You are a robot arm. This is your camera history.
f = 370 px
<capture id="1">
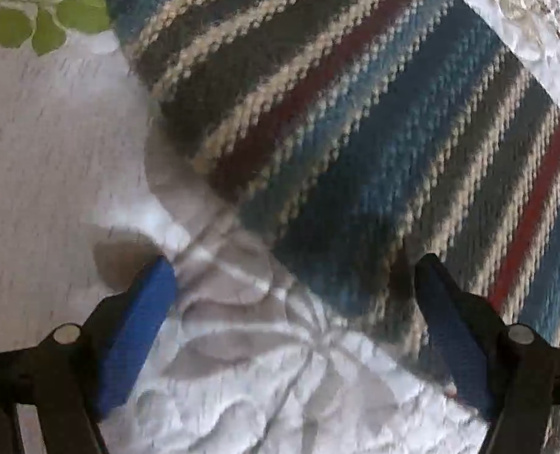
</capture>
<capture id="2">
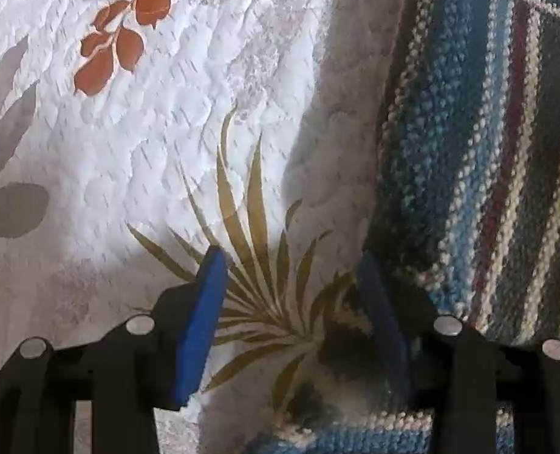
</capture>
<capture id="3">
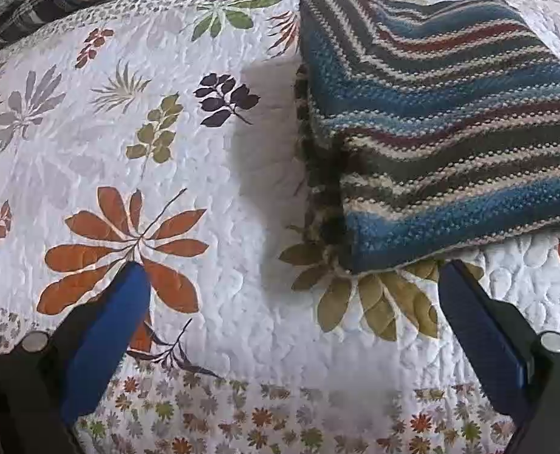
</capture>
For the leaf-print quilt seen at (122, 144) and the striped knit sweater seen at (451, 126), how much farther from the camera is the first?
14.0cm.

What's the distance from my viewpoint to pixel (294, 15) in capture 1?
Somewhere near 12.1cm.

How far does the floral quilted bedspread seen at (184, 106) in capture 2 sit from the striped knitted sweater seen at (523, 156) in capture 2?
14.7cm

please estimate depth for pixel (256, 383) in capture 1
Depth: 11.7cm.

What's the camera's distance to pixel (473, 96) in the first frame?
Close to 13.8cm.

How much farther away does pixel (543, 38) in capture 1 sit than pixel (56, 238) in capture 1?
5.4cm.

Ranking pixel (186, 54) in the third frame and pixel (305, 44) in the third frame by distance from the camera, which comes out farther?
Pixel (186, 54) in the third frame is deeper.

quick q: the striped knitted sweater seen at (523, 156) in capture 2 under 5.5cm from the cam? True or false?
False.

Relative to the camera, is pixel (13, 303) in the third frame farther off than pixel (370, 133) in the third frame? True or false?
True.

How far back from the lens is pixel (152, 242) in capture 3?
Approximately 33.0cm.

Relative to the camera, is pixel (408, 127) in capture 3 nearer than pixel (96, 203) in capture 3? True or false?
True.

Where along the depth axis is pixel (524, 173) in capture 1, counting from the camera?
That's 14.3cm.

